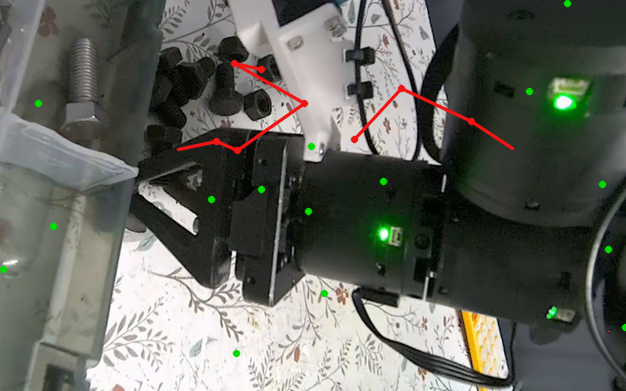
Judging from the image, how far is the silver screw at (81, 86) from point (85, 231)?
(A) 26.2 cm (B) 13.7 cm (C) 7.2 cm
C

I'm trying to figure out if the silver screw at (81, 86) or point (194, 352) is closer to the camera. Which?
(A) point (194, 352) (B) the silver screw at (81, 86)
B

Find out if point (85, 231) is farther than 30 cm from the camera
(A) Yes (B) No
B

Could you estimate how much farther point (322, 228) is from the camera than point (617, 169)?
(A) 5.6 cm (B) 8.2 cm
A

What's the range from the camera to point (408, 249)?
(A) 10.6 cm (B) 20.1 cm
B

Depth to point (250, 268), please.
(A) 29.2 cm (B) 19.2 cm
B

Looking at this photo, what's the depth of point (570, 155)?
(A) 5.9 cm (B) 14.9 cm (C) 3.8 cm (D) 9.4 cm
B

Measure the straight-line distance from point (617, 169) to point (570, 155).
1.4 cm

